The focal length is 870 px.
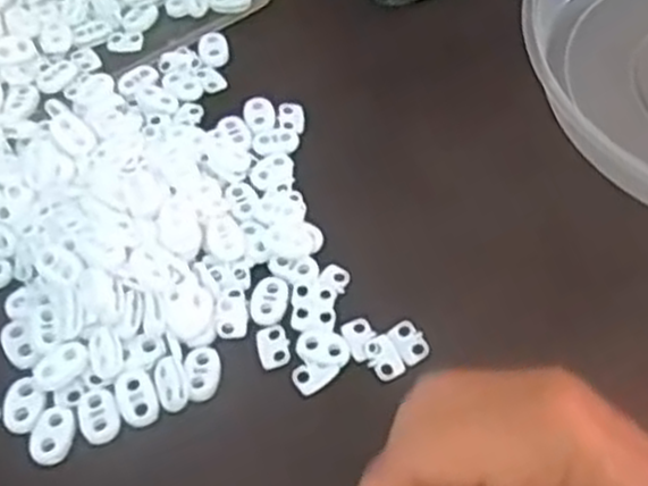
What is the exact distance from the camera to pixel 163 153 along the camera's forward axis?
0.413 meters

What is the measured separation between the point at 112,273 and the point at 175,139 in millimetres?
83

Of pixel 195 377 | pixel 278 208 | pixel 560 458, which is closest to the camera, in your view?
pixel 560 458

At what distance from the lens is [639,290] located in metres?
0.371

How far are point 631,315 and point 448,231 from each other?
8.9 cm

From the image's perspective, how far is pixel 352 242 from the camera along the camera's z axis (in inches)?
15.50

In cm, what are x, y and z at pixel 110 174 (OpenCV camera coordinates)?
(-9.6, -3.1, 39.9)

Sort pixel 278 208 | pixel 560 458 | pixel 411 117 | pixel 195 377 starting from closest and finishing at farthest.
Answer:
pixel 560 458 → pixel 195 377 → pixel 278 208 → pixel 411 117

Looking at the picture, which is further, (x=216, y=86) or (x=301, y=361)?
(x=216, y=86)

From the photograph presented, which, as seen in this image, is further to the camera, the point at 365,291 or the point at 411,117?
the point at 411,117

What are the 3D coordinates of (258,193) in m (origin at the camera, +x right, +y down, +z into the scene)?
(-0.031, -0.023, 0.410)

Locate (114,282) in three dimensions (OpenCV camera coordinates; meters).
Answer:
(-0.086, 0.016, 0.367)

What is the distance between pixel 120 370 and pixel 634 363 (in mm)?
212

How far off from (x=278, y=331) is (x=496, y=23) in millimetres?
223

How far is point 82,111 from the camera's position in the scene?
43.4cm

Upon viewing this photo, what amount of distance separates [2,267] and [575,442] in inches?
10.43

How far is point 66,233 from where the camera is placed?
382 mm

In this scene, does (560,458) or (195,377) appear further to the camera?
(195,377)

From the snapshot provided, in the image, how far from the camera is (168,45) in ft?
1.533

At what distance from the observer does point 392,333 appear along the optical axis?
0.368m

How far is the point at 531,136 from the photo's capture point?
417 mm

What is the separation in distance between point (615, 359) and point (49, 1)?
0.345 m

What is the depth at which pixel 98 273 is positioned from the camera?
0.368 m
